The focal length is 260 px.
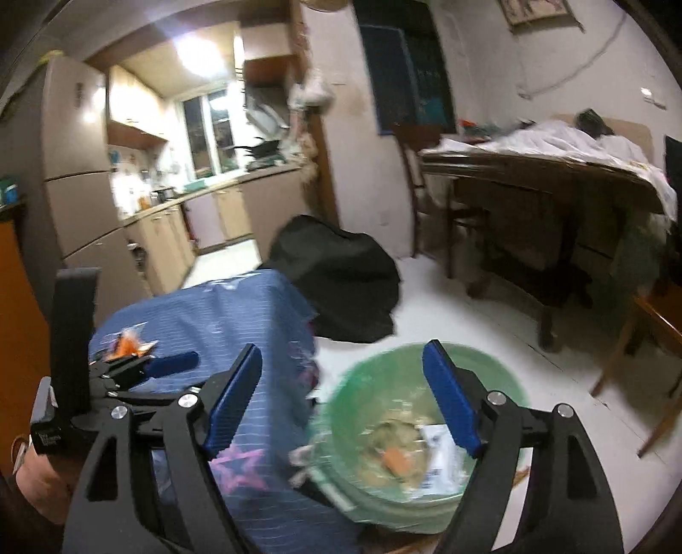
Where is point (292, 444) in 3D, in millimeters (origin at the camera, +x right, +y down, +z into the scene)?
(-64, 200, 273)

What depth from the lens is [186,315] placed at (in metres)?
0.484

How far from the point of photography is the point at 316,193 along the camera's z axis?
168.4 centimetres

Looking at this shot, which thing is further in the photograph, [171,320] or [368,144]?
[368,144]

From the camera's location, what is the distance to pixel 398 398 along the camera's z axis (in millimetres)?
375

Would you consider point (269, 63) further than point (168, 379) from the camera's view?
Yes

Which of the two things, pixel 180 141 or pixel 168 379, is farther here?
pixel 180 141

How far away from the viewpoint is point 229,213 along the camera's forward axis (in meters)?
2.902

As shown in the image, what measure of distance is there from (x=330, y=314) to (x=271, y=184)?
3.351 feet

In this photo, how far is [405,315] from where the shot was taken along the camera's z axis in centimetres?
124.8

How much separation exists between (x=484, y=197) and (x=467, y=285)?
595 millimetres

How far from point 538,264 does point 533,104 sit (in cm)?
119.4

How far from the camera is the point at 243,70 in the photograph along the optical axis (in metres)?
1.368

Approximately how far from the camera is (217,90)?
253.5cm

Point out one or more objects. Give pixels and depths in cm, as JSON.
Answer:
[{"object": "white packet", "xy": [439, 451], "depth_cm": 29.9}]

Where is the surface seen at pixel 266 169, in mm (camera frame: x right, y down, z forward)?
(-514, -745, 1563)

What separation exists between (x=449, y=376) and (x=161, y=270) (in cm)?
217.1

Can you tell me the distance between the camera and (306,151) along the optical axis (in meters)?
1.441
